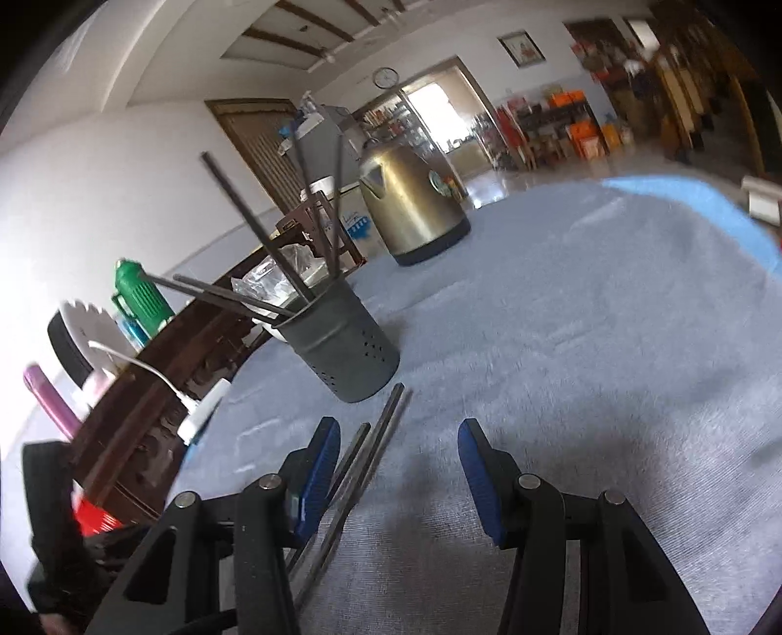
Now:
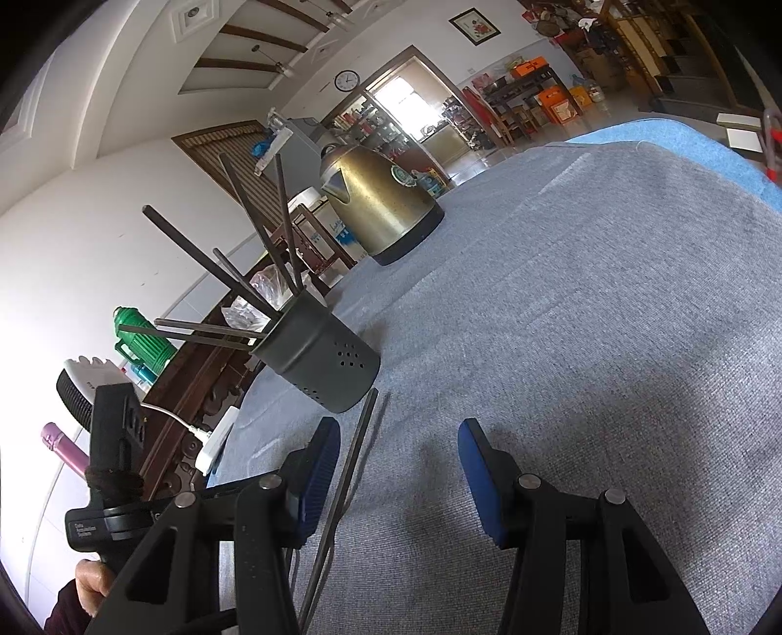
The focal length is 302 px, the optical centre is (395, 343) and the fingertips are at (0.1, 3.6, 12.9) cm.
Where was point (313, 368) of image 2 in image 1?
[336, 354]
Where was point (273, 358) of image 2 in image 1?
[298, 338]
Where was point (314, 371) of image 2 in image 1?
[336, 358]
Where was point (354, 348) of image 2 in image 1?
[378, 341]
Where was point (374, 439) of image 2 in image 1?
[393, 433]
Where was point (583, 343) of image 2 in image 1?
[606, 370]
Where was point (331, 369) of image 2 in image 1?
[354, 358]
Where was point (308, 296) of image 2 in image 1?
[344, 284]
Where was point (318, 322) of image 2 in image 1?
[349, 310]
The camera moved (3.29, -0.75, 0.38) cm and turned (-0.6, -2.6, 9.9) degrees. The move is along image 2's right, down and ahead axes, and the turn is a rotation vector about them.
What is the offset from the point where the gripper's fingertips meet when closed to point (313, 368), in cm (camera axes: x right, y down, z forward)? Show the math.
Same point in image 1: (336, 354)
Lens distortion: small
Without the rotation = (336, 354) rotated by (0.6, 2.6, -9.9) degrees = (353, 360)
Parallax in x = 353 − 313 = 40 px
Pixels from centre = 353 − 395 = -42 px
Depth = (focal length × move right − pixels from centre × move ahead) / parallax = (302 × 3.29 − (-42) × 0.38) / 40 = (993.58 − (-15.96)) / 40 = 1009.54 / 40 = 25.2 cm
Right of the camera ≈ -7.1 cm
Down from the camera ≈ 2.1 cm
From the fingertips = (right, down, depth) − fingertips = (-7.1, 2.1, 25.2) − (0.1, 3.6, 12.9) = (-7.2, -1.5, 12.3) cm
If I closed now, would that point be between the fingertips? no
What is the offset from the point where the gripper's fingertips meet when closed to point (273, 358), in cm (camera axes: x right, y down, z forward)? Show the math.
Same point in image 1: (298, 338)
Lens distortion: too large to triangulate
Estimated depth ≈ 23.4 cm
Right of the camera ≈ -10.0 cm
Down from the camera ≈ 1.3 cm
From the fingertips = (right, down, depth) − fingertips = (-10.0, 1.3, 23.4) − (0.1, 3.6, 12.9) = (-10.1, -2.3, 10.5) cm
If I closed now, would that point be between the fingertips? no
